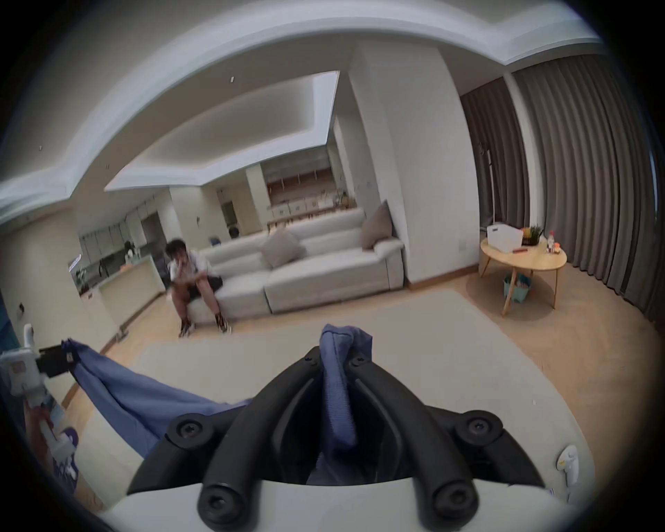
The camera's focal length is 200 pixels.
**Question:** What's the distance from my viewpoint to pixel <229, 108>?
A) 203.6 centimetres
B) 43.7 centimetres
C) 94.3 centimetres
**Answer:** A)

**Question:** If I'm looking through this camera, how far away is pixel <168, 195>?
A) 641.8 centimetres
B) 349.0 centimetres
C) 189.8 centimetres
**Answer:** B)

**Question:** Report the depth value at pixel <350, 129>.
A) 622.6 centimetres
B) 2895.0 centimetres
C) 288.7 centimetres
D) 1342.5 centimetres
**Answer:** C)

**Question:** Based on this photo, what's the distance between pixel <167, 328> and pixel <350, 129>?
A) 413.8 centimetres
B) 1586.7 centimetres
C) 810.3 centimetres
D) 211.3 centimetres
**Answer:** A)

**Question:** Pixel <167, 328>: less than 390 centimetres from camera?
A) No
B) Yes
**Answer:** B)

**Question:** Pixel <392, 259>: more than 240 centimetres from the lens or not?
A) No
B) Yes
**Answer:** A)

